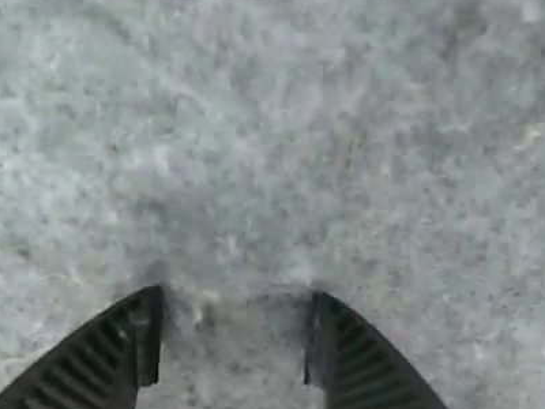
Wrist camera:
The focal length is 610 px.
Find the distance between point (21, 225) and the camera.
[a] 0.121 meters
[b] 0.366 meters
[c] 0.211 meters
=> [a] 0.121 meters
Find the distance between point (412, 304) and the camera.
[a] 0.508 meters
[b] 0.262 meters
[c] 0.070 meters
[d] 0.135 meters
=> [d] 0.135 meters
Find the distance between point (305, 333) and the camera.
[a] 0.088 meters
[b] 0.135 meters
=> [b] 0.135 meters
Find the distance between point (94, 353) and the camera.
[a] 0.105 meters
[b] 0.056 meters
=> [a] 0.105 meters
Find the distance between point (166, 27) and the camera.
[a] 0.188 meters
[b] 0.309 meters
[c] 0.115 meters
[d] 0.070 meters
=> [c] 0.115 meters
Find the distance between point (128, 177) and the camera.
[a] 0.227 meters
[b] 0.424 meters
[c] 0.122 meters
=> [c] 0.122 meters
